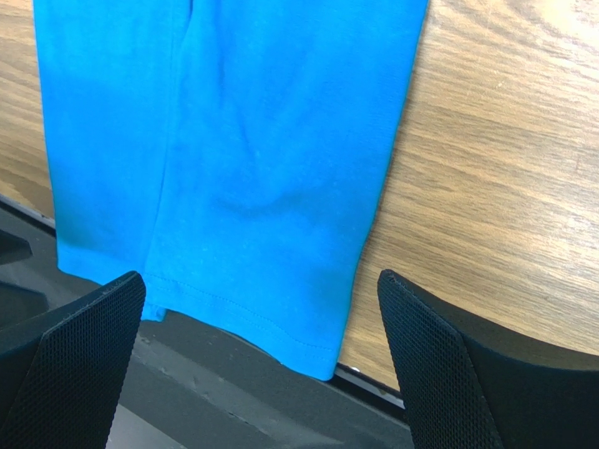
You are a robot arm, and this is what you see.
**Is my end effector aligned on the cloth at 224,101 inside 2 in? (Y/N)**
Y

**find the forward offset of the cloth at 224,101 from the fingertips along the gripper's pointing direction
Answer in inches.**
~3.9 in

